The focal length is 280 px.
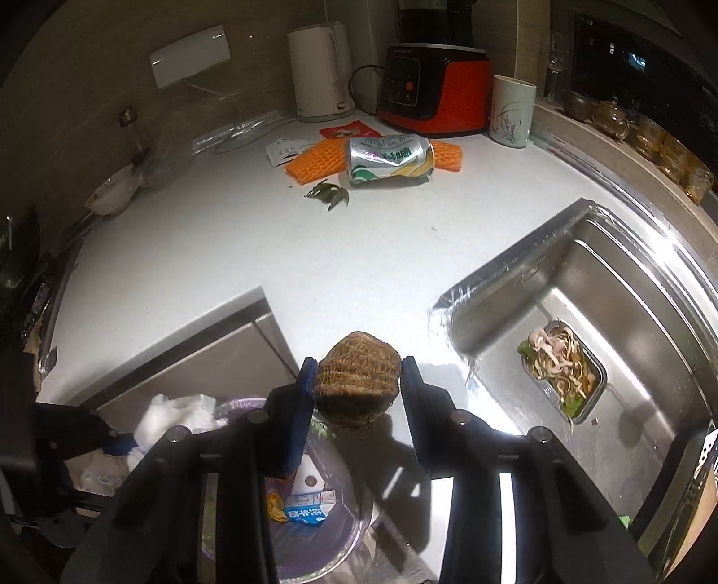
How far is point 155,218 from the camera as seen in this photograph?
38.7 centimetres

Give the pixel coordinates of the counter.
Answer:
(251, 243)

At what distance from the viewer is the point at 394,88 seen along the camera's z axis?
42.4 centimetres

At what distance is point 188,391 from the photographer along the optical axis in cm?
30.8

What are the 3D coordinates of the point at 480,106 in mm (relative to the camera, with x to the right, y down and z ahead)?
(241, -371, 412)

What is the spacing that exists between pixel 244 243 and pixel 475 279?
0.25 metres

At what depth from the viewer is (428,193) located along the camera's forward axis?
12.89 inches

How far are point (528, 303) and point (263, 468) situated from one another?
0.48 metres

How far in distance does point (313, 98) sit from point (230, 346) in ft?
1.86

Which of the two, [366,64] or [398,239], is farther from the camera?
[366,64]

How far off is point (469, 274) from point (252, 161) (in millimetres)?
446

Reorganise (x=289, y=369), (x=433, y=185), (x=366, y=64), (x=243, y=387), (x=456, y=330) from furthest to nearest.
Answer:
(x=366, y=64) > (x=289, y=369) > (x=243, y=387) > (x=433, y=185) > (x=456, y=330)

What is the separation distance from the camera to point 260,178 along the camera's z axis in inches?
15.86

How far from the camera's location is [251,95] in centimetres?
54.6

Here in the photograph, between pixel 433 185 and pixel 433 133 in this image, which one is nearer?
pixel 433 185

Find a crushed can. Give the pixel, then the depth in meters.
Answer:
(391, 160), 0.305 meters

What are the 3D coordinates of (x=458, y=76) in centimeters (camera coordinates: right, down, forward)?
(17.8, -38.9, 35.3)

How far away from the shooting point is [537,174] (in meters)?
0.35

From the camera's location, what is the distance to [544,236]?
266 millimetres

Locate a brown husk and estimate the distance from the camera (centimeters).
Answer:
(359,382), 10.5 centimeters
